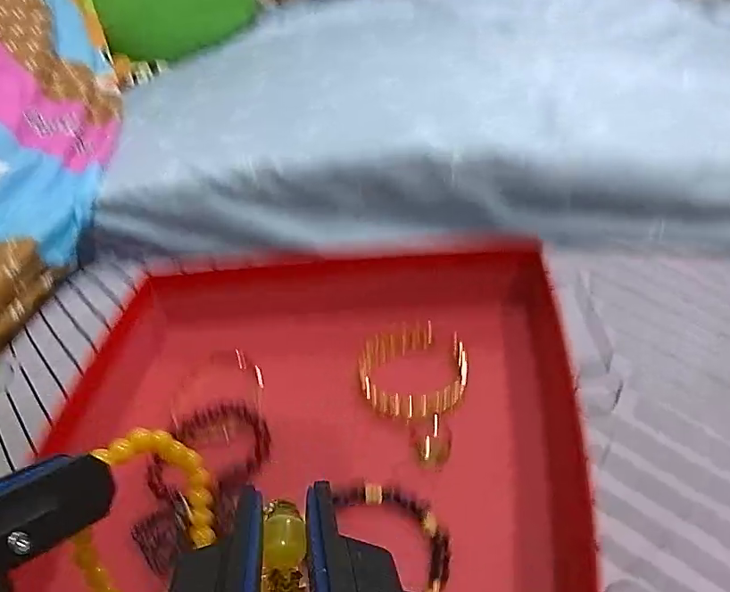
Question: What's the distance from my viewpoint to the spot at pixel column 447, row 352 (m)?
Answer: 0.300 m

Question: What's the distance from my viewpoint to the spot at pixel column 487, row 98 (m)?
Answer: 0.515 m

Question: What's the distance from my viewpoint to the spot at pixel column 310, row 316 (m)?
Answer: 0.335 m

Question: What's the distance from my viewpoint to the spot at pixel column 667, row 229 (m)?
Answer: 0.410 m

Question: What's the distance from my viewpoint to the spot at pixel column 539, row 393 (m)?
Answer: 0.265 m

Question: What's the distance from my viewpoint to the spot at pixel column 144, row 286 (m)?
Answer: 0.325 m

